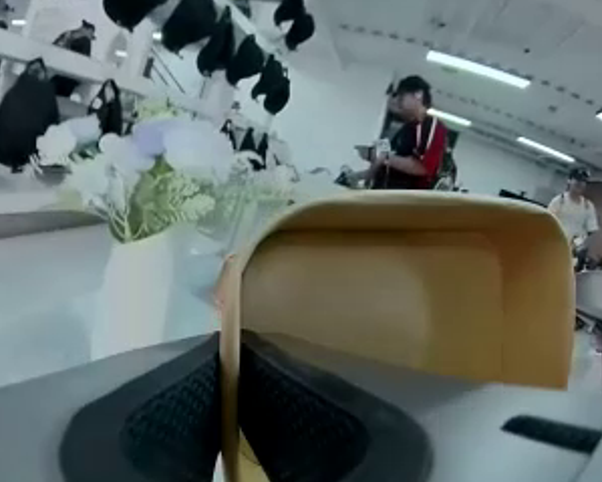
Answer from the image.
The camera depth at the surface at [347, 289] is 0.149m.
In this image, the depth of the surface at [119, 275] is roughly 0.240m.
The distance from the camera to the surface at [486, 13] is 2.392m.
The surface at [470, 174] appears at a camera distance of 5.640m.
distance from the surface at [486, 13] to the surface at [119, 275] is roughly 3.681m
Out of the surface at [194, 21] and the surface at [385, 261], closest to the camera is the surface at [385, 261].
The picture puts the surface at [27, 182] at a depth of 0.582m.
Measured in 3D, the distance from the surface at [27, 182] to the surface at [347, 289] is 0.862m.
